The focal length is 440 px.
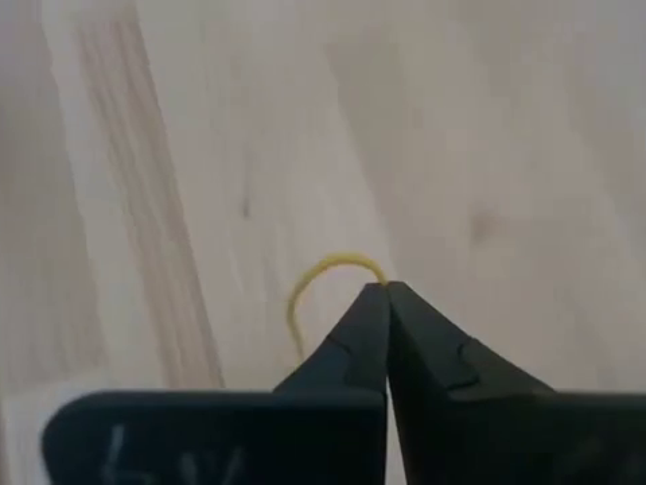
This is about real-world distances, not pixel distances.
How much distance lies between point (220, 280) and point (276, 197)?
4.9 cm

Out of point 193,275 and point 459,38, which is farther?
point 459,38

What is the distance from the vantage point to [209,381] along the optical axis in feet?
0.637

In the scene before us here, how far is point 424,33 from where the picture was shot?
0.255 metres

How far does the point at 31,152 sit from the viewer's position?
212 mm

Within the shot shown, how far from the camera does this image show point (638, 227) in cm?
23.8

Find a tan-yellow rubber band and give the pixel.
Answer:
(316, 291)

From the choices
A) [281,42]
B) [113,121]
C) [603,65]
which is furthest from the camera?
[603,65]

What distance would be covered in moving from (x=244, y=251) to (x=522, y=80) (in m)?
0.191

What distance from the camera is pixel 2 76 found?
220 mm

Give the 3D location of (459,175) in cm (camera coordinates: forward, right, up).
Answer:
(23.4, 7.4, 3.6)

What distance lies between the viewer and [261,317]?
0.204m

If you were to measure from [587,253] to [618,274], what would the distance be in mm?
20

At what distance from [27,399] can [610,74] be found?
1.164 ft

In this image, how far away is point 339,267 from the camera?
0.700 ft

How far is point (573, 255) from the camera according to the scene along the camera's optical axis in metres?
0.229

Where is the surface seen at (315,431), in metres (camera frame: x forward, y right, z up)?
(0.034, -0.001, -0.015)

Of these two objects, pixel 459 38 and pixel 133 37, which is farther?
pixel 459 38
